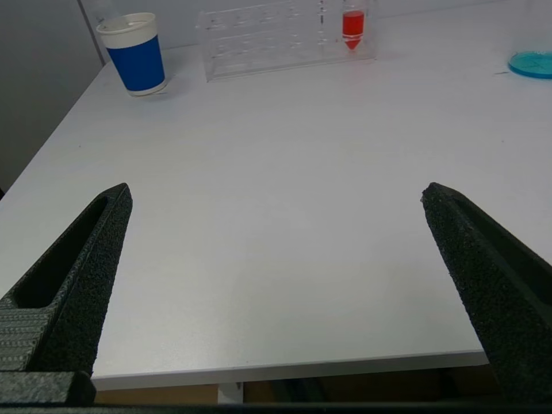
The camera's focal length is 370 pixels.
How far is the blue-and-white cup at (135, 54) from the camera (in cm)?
48.3
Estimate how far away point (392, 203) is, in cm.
29.7
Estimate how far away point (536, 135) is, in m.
0.34
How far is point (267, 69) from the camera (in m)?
0.53
